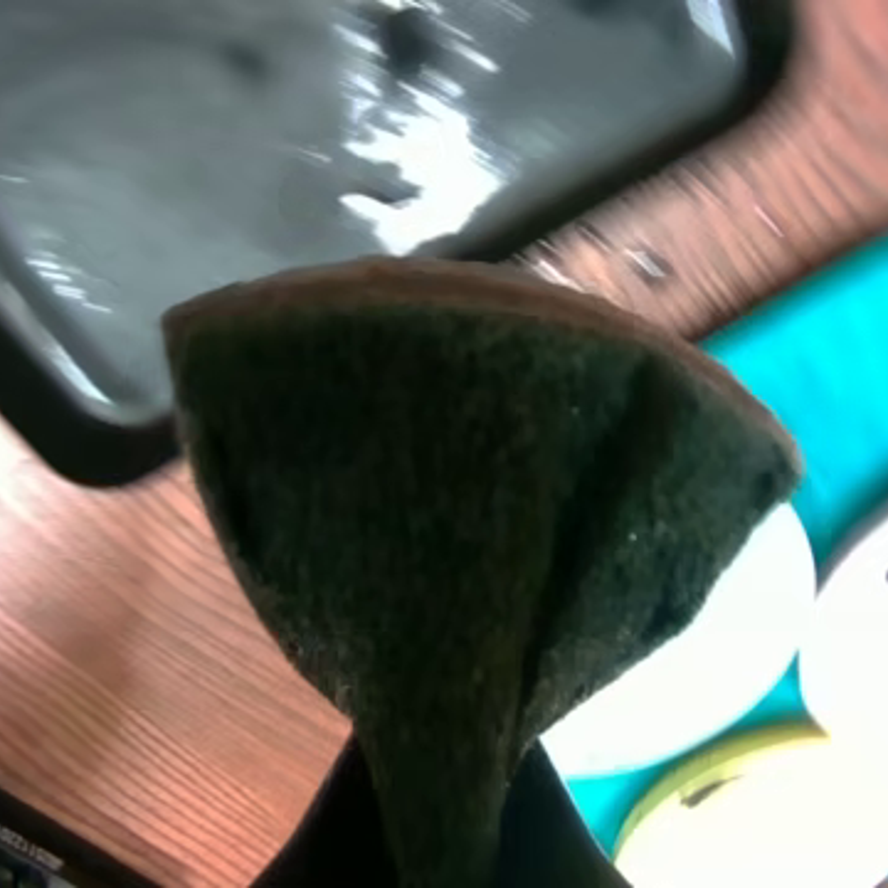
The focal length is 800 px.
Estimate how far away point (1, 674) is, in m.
0.350
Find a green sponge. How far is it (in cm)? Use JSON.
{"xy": [494, 472], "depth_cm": 7.1}
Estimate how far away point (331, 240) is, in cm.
27.2
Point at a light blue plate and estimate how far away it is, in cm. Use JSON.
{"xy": [884, 356], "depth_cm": 32.9}
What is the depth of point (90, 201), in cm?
25.5
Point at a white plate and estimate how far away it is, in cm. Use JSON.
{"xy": [701, 679], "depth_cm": 39.4}
